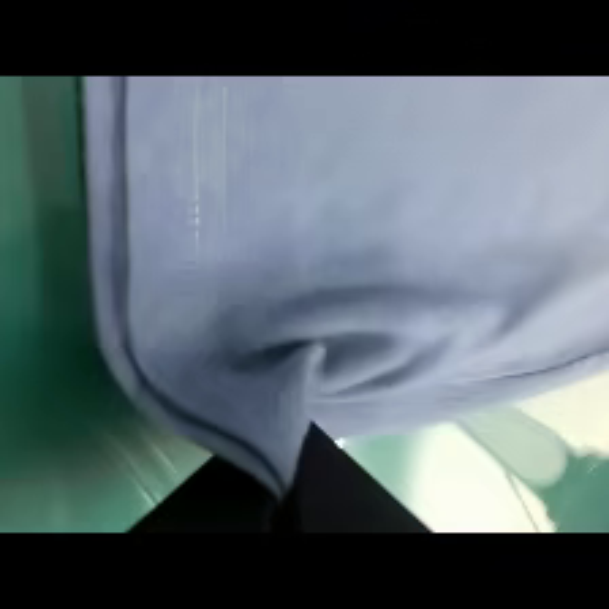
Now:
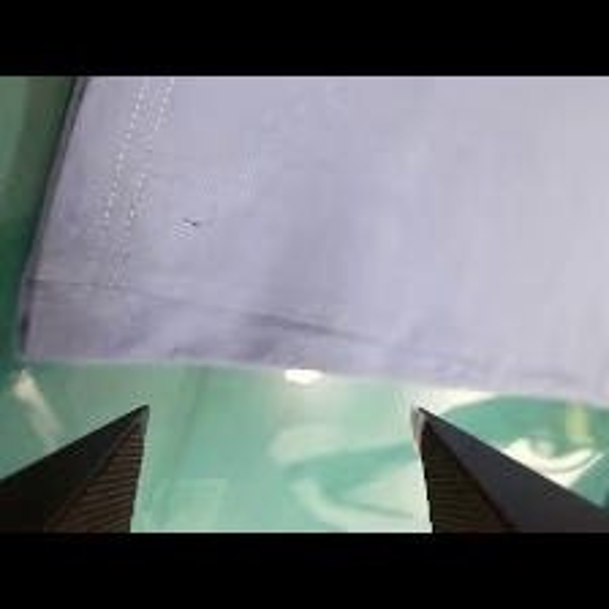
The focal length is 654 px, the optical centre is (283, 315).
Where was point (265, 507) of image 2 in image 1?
out of view
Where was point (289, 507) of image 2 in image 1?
out of view
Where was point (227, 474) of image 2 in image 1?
out of view
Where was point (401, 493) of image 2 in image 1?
out of view
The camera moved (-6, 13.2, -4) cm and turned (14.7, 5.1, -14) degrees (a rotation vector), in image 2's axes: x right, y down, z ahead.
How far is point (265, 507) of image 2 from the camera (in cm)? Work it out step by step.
Same point in image 1: out of view, so can't triangulate
Depth by eye ≈ 24.8 cm
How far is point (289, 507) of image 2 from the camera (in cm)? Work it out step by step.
Same point in image 1: out of view, so can't triangulate
Depth by eye ≈ 25.6 cm
